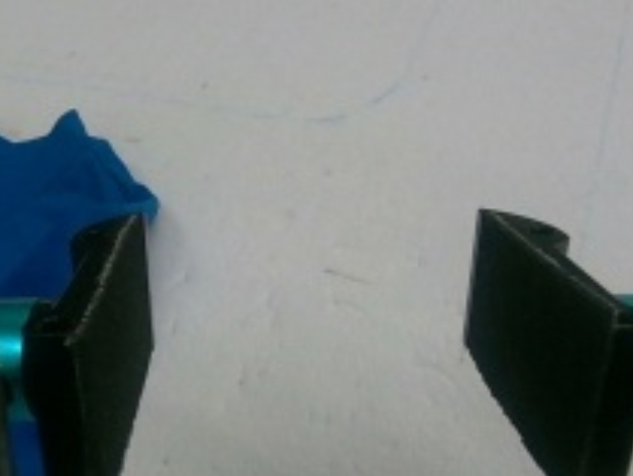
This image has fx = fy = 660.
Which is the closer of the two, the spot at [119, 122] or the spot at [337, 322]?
The spot at [337, 322]

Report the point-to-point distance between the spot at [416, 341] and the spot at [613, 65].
139 mm

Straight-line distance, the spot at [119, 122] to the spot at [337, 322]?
131 mm

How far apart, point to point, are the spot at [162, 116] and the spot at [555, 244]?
193 mm

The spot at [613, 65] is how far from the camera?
250 mm

